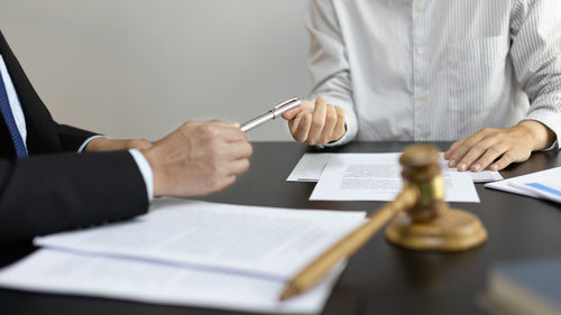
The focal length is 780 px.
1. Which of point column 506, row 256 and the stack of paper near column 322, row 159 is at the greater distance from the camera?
The stack of paper near column 322, row 159
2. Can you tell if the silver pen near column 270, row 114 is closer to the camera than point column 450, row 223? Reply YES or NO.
NO
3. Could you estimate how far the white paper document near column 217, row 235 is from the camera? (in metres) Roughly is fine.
About 0.76 metres
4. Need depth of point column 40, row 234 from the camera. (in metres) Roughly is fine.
About 0.79 metres
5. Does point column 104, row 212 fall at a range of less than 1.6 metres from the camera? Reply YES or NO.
YES
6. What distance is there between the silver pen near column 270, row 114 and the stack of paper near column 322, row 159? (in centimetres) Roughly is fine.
About 13 centimetres
